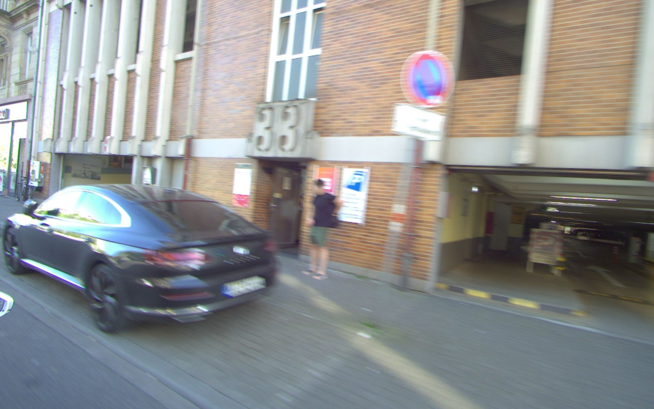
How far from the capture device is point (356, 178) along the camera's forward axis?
21.3 ft

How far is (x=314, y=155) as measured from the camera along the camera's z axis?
6889 millimetres

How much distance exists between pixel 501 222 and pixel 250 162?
38.1 ft

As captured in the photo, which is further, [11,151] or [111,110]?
[11,151]

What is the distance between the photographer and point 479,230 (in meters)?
12.0

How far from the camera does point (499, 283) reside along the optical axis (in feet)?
22.2

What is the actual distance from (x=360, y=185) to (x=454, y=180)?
8.51 feet

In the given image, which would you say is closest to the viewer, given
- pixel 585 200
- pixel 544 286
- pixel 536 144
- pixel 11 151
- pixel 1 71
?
pixel 536 144

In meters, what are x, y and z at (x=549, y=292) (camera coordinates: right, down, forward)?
(4.13, 1.43, 6.29)

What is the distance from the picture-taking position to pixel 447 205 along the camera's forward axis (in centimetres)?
572

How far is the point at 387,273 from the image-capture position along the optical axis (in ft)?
20.1

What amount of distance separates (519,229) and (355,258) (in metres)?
12.1

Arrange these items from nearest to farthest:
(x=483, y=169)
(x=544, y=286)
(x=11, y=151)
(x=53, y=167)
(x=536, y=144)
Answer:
(x=536, y=144) → (x=483, y=169) → (x=544, y=286) → (x=53, y=167) → (x=11, y=151)

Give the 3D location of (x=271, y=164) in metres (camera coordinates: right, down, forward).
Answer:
(-1.38, -1.16, 8.22)

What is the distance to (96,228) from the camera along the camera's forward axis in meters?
3.64

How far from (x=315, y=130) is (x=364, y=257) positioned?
8.99 feet

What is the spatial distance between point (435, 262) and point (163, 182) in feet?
26.6

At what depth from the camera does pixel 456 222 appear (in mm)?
8345

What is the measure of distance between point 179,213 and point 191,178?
234 inches

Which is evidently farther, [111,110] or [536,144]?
[111,110]

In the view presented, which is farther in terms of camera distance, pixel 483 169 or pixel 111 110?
pixel 111 110

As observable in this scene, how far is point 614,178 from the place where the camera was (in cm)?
481

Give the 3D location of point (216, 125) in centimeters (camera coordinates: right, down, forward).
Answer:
(-289, -217, 865)
